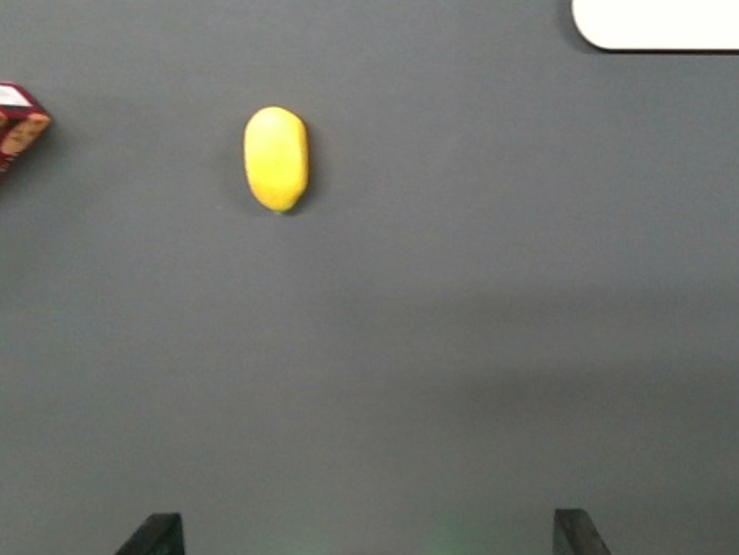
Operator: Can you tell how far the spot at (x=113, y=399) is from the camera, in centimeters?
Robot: About 62.7 cm
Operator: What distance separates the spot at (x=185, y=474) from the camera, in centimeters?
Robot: About 64.4 cm
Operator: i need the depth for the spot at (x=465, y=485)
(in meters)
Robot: About 0.636 m
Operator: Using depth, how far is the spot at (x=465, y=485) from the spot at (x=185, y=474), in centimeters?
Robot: About 28.6 cm
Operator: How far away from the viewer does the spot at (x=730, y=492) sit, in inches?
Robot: About 24.6 in
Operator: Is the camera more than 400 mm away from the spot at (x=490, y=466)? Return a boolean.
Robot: True
